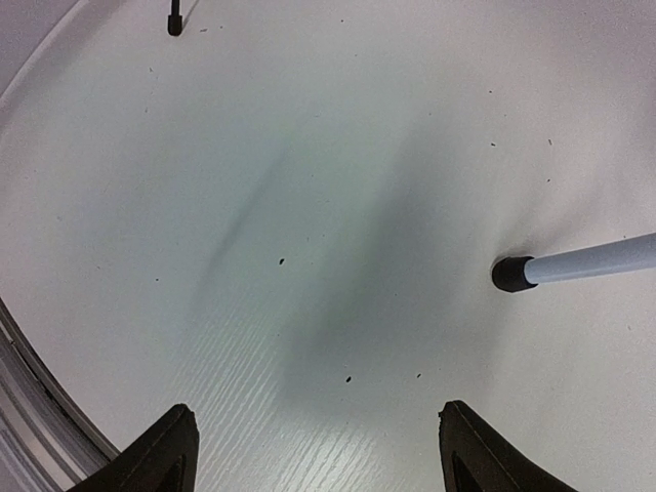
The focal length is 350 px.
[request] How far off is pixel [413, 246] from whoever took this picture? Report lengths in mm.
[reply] Roughly 203 mm from the viewpoint.
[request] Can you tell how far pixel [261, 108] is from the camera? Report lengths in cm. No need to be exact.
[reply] Pixel [261, 108] sits about 25 cm away.
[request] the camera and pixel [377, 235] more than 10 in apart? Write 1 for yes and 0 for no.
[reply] 0
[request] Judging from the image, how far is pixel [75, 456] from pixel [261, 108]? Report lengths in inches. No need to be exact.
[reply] Roughly 12 in in a straight line.
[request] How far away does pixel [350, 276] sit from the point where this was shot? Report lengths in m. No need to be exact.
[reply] Its depth is about 0.20 m.
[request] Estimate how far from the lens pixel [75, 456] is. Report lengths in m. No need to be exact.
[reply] The depth is 0.19 m.
